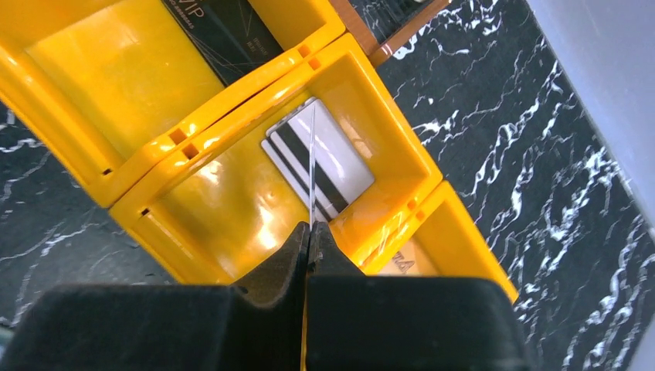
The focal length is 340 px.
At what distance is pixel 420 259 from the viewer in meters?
0.30

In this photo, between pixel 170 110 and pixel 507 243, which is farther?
pixel 507 243

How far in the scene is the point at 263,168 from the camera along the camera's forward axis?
0.26 metres

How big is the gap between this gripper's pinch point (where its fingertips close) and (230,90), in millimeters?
92

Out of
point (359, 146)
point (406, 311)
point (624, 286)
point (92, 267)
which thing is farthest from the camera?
point (624, 286)

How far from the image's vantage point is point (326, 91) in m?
0.26

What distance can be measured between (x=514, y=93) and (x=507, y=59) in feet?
0.13

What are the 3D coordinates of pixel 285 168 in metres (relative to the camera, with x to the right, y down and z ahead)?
(-0.034, -0.016, 0.266)

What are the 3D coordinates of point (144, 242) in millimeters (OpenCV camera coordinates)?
(-112, 32, 203)

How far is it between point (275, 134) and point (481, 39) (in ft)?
0.86

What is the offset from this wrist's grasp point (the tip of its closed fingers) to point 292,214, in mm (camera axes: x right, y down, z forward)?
(-21, 3, 124)

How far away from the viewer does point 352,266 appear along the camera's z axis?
0.305ft

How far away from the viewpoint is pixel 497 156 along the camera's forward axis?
0.37 metres

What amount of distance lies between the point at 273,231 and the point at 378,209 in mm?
85

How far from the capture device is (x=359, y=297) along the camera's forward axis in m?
0.03

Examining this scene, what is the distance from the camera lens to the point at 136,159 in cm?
16.9

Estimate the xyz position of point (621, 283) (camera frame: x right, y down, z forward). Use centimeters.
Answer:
(40.1, 12.9, 45.3)

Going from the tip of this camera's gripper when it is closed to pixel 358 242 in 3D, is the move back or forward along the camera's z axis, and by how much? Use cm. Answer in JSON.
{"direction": "forward", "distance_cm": 7.3}

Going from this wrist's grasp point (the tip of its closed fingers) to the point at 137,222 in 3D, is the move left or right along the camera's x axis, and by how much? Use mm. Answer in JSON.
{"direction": "left", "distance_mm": 105}

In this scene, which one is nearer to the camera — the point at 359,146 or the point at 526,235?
the point at 359,146

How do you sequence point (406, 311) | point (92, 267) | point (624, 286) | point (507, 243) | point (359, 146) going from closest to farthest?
1. point (406, 311)
2. point (92, 267)
3. point (359, 146)
4. point (507, 243)
5. point (624, 286)

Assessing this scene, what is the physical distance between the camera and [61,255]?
0.21 metres

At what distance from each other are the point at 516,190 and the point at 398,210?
22.6cm

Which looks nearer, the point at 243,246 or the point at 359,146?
the point at 243,246

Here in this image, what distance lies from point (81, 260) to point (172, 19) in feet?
0.58

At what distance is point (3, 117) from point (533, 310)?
50.8cm

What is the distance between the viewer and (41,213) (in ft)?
0.69
